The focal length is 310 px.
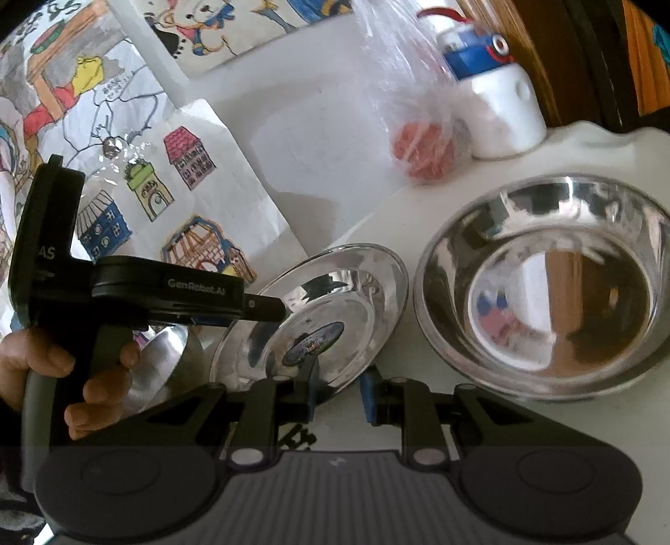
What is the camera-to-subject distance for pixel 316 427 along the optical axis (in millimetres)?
178

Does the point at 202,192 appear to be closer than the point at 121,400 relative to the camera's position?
No

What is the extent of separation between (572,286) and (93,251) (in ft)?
1.316

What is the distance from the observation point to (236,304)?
0.554 feet

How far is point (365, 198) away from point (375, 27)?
0.208 m

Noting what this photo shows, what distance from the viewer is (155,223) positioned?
0.279 meters

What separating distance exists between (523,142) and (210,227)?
1.175 feet

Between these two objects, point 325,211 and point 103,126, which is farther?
point 325,211

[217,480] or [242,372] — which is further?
[242,372]

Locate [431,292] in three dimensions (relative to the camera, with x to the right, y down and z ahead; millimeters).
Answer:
(54, 1, 173)

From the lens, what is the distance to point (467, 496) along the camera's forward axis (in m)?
0.042

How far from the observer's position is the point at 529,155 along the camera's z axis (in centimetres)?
27.3

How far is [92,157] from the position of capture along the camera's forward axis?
0.731 feet

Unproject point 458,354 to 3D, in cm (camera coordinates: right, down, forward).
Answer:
(5.0, 2.6, 12.1)

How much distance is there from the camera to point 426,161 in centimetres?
31.4

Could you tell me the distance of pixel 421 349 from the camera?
0.179m

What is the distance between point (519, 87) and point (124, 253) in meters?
0.458
